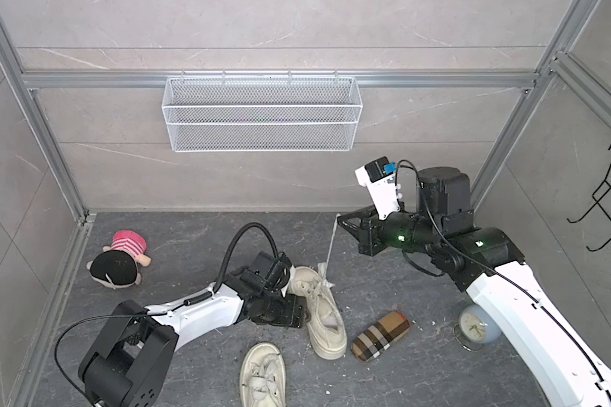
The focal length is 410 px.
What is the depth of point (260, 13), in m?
0.840
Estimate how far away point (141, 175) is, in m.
1.172
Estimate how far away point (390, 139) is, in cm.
108.5
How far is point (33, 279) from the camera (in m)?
1.035
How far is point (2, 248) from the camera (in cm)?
90.9
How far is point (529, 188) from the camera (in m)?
1.015
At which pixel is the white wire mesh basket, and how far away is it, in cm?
(194, 121), 95.6 cm
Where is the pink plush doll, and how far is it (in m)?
(117, 264), 0.993 m
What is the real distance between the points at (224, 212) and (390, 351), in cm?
60.9
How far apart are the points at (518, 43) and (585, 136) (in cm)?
24.9
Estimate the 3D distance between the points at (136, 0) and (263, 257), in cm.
57.8
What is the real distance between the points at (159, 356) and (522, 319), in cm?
42.7
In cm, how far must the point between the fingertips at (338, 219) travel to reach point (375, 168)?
13.7
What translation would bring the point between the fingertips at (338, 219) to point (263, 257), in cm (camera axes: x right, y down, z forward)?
-13.5, 6.9, 2.0
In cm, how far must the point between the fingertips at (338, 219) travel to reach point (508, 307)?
32.0
